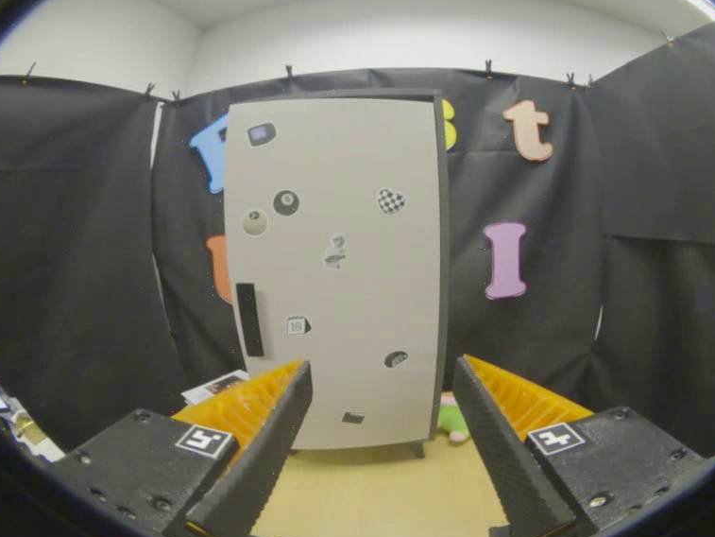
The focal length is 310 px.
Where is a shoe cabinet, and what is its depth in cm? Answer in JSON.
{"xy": [337, 268], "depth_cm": 44.1}
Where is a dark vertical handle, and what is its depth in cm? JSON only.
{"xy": [247, 319], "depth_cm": 42.6}
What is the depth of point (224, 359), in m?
1.007
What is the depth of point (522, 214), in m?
0.973
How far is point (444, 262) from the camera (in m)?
0.461
